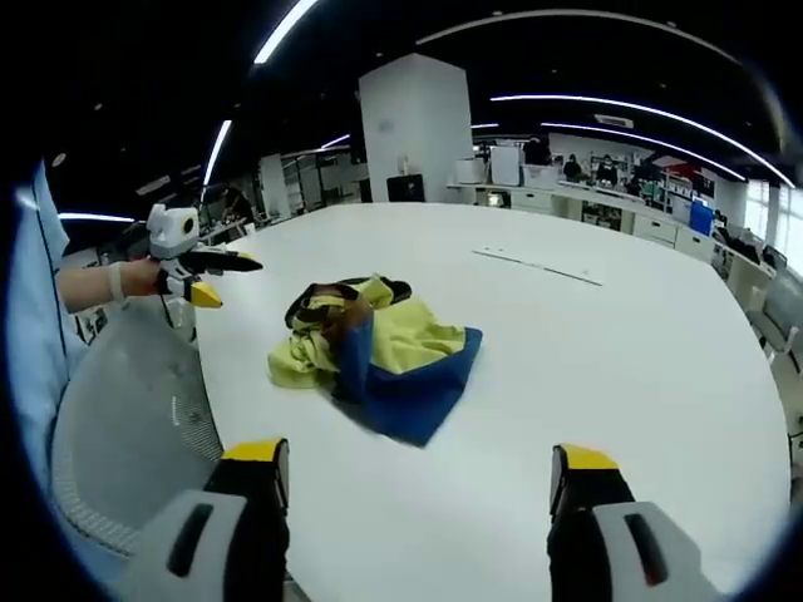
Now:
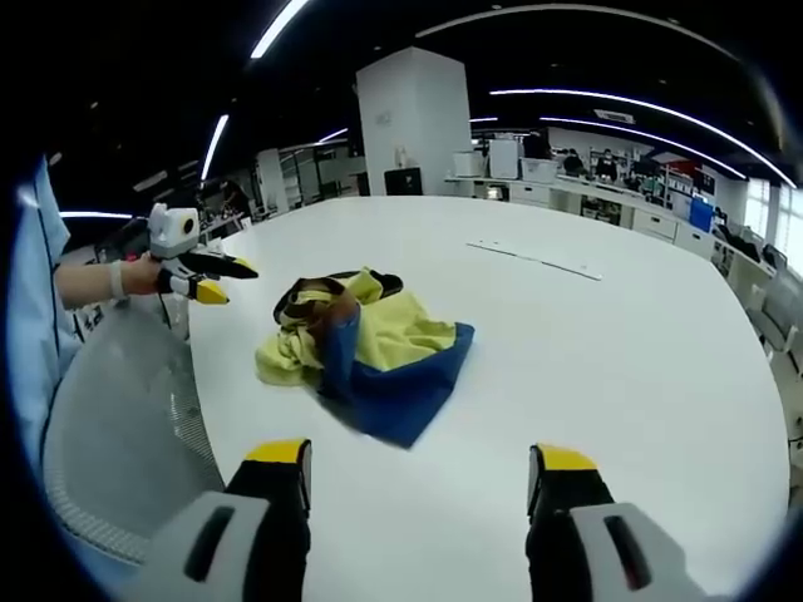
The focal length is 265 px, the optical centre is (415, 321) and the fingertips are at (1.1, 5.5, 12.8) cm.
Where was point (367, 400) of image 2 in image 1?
[381, 402]
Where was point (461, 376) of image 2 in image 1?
[470, 379]
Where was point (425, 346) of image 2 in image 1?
[436, 350]
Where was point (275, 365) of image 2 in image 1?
[288, 368]
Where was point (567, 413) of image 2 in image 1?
[575, 413]
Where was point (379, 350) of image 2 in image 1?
[392, 353]
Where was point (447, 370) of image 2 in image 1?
[458, 373]
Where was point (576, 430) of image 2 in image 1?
[584, 430]
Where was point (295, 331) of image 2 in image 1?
[308, 335]
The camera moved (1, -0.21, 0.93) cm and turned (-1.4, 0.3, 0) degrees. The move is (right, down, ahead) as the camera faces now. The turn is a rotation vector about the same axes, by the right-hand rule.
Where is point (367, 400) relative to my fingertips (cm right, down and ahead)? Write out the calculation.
Match in image 1: (381, 402)
Lens distortion: small
With the camera's turn undone = (381, 402) rotated by (1.4, -0.3, 0) degrees = (380, 395)
Parallax in x = 380 − 367 = 13 px
Pixels from centre = 380 − 415 = -35 px
Depth = (focal length × move right − pixels from centre × move ahead) ÷ parallax = (265 × 1 − (-35) × 0.93) ÷ 13 = (265 − (-32.55)) ÷ 13 = 297.55 ÷ 13 = 22.9 cm
Right of the camera ≈ -4.3 cm
Down from the camera ≈ 7.1 cm
From the fingertips = (right, down, depth) − fingertips = (-4.3, 7.1, 22.9) − (1.1, 5.5, 12.8) = (-5.4, 1.6, 10.1) cm
If I closed now, would that point be between the fingertips? no
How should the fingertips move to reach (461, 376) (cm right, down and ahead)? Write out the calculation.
Match in image 1: (470, 379)
Lens distortion: small
With the camera's turn undone = (470, 379) rotated by (1.4, -0.3, 0) degrees = (468, 372)
Parallax in x = 468 − 461 = 7 px, too small to triangulate
Estimated depth ≈ 24.5 cm
Right of the camera ≈ 4.3 cm
Down from the camera ≈ 5.3 cm
From the fingertips = (right, down, depth) − fingertips = (4.3, 5.3, 24.5) − (1.1, 5.5, 12.8) = (3.2, -0.2, 11.7) cm
If I closed now, would that point be between the fingertips? no
